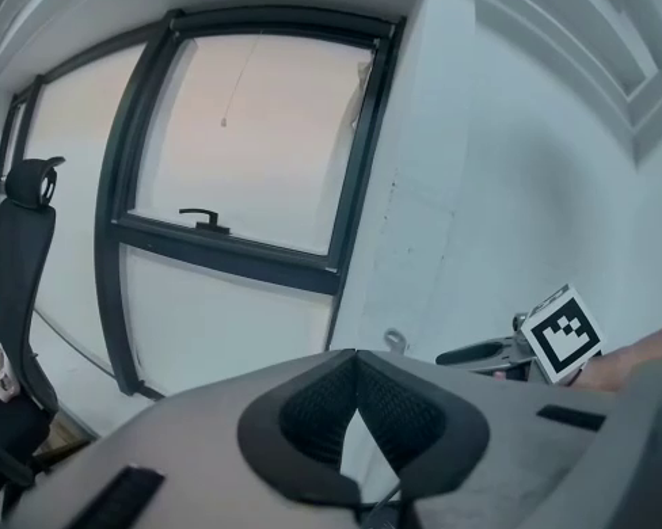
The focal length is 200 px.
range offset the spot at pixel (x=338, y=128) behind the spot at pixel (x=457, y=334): 8.1 inches.
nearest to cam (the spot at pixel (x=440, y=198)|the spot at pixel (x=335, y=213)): The spot at pixel (x=440, y=198).
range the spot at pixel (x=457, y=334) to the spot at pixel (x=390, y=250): 9.6 inches.
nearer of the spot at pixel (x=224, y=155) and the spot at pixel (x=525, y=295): The spot at pixel (x=525, y=295).
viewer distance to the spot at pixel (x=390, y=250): 10.9 inches.
